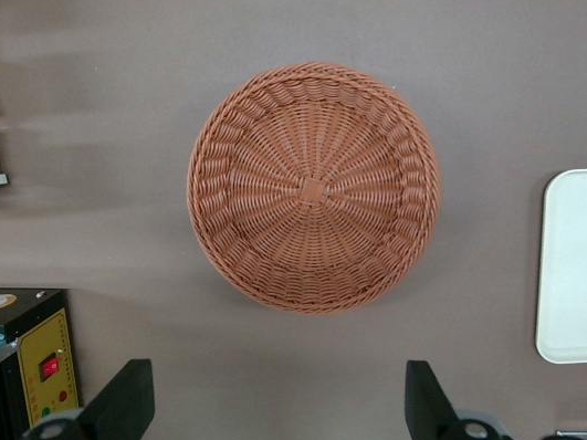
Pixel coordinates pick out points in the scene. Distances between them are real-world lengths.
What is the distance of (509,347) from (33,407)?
621mm

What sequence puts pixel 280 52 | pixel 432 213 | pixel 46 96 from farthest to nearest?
1. pixel 46 96
2. pixel 280 52
3. pixel 432 213

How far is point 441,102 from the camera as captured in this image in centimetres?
51.8

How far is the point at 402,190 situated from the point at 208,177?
0.236 metres

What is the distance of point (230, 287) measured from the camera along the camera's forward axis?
588mm

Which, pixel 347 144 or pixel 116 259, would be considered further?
pixel 116 259

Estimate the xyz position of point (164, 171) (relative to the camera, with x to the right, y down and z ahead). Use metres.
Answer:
(-0.166, -0.062, 0.562)

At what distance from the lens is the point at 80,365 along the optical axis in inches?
24.82

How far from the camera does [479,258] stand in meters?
0.553

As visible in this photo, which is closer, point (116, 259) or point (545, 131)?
point (545, 131)

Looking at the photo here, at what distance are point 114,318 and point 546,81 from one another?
64.5 centimetres

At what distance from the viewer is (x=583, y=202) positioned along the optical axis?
525mm

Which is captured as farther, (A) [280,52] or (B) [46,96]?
(B) [46,96]

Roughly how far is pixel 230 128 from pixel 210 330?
0.281m

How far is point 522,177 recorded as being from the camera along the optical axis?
20.79 inches

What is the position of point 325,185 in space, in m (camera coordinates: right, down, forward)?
(0.040, -0.043, 0.536)

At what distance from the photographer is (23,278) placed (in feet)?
1.996

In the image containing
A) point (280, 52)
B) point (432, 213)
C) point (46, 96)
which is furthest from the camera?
point (46, 96)

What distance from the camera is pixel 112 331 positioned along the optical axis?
2.019 ft

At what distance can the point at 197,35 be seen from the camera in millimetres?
525

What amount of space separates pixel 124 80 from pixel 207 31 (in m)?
0.120

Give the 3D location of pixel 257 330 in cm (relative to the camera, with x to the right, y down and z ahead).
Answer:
(-5.0, 15.4, 59.8)

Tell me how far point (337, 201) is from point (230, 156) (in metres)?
0.144
